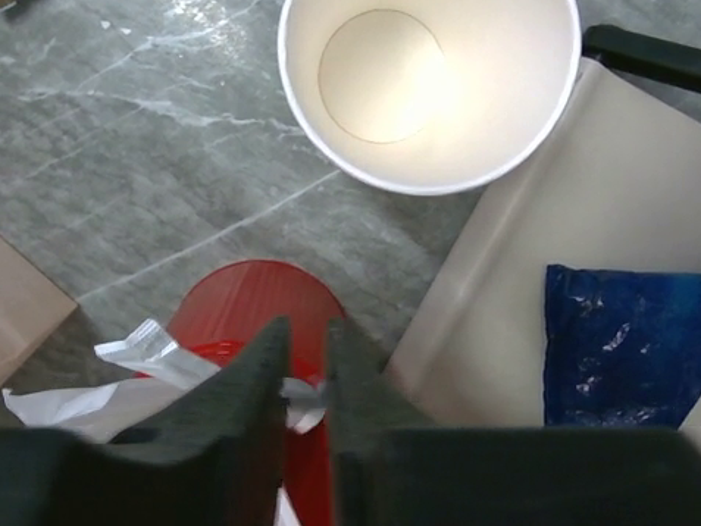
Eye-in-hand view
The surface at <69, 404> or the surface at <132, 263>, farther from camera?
The surface at <132, 263>.
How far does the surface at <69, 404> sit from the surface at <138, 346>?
Roughly 0.9 inches.
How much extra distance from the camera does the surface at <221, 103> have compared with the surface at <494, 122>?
Roughly 4.4 inches.
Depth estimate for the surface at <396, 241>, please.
Roughly 13.1 inches.
